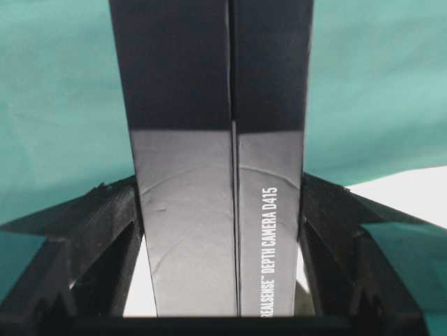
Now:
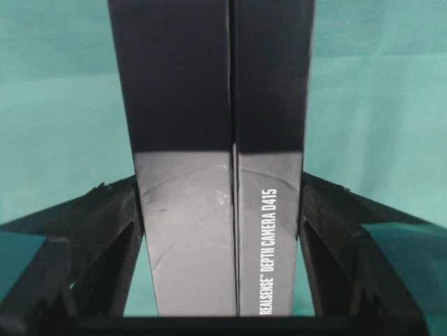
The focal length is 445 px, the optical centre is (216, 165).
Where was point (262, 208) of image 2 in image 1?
moved
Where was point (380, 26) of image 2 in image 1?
out of view
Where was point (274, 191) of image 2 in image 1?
moved
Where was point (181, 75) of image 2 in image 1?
out of view
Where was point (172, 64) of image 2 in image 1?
out of view
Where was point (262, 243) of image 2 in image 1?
moved
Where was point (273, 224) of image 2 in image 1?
moved
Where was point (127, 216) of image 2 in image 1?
on the gripper
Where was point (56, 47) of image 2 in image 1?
out of view
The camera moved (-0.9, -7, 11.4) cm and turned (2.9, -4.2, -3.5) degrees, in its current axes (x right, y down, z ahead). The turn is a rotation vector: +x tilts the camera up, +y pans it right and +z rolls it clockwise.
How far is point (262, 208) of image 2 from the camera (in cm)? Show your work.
Match in image 1: it moved, so can't triangulate
Depth by eye: about 14.1 cm
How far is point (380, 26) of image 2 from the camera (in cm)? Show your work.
Match in image 1: out of view, so can't triangulate
Depth by eye: about 25.9 cm
